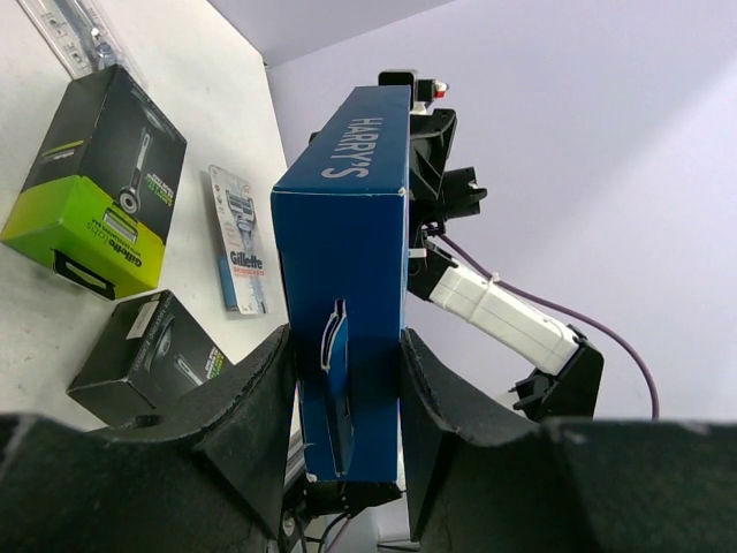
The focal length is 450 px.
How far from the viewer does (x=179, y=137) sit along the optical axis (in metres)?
0.460

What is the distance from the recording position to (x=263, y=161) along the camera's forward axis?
794mm

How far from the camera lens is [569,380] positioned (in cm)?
50.8

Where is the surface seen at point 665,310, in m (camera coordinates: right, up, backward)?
(0.545, -0.053, -0.816)

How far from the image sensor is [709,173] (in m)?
0.793

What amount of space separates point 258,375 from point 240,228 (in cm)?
54.3

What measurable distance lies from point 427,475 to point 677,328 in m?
0.924

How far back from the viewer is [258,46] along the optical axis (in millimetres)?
887

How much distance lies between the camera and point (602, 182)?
831 millimetres

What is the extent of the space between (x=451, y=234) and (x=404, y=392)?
807mm

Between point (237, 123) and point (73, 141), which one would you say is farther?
point (237, 123)

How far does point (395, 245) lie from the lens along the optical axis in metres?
0.114

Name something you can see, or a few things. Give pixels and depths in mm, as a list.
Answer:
- box (346,265): 118 mm

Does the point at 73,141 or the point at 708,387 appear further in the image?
the point at 708,387

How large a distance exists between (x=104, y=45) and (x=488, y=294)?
48.2 cm

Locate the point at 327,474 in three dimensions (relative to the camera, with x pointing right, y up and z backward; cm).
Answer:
(-1.4, -6.9, -16.1)

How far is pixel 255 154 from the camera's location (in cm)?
76.7

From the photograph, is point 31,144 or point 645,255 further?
point 645,255
